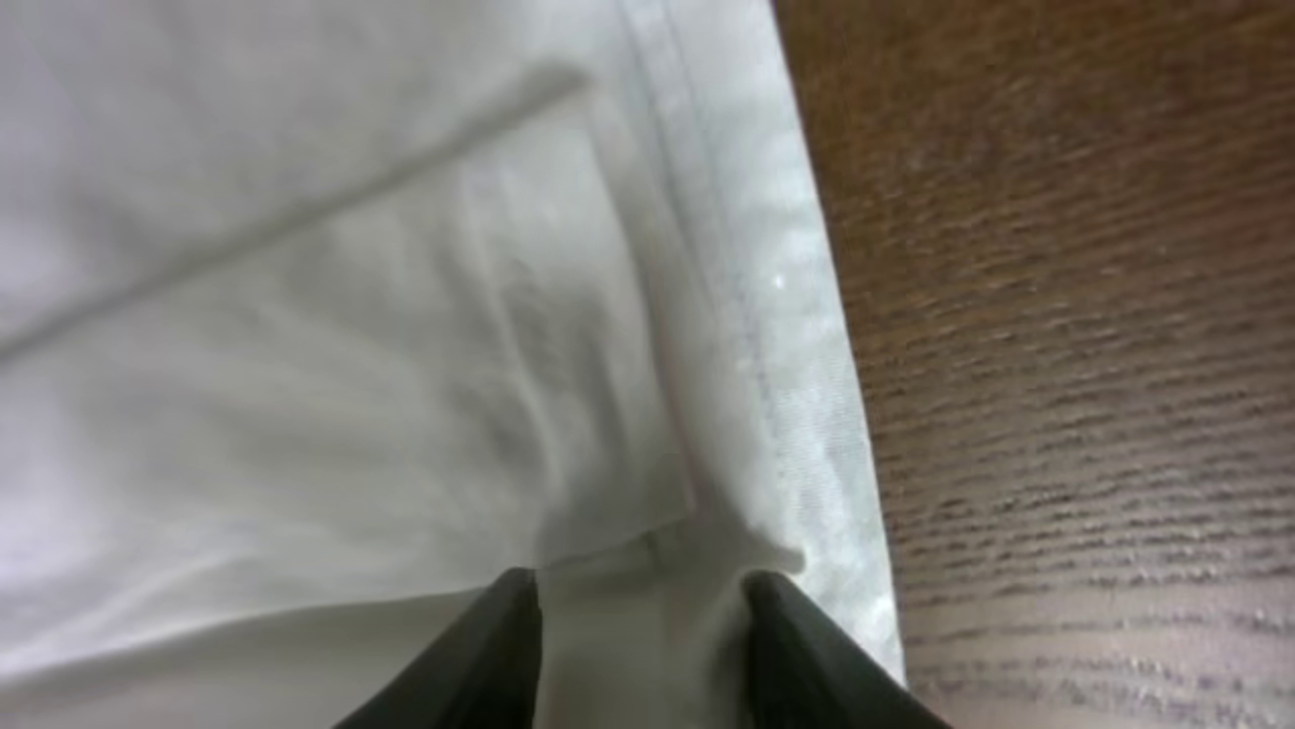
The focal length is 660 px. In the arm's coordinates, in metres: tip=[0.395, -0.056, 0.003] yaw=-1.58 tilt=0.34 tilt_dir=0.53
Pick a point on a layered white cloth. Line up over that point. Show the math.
Layered white cloth: at (425, 333)
Spot straight below the gripper: (653, 569)
Offset right in the image ≈ -0.038 m
Offset up in the image ≈ 0.037 m
Image right, in the arm's axes = (cos(yaw), sin(yaw)) = (cos(-1.58), sin(-1.58)) = (-0.009, -1.000)
Image up, in the arm's axes = (-sin(yaw), cos(yaw)) = (1.000, -0.009)
Move = offset right × image right + offset up × image up = -0.038 × (-0.009, -1.000) + 0.037 × (1.000, -0.009) = (0.037, 0.038) m
Goal = tip + move = (0.395, -0.056) + (0.037, 0.038) = (0.432, -0.018) m
Distance to move = √(0.037² + 0.038²) = 0.053 m
Lined up before the move (within 0.02 m)? 0.053 ≥ 0.02, so no
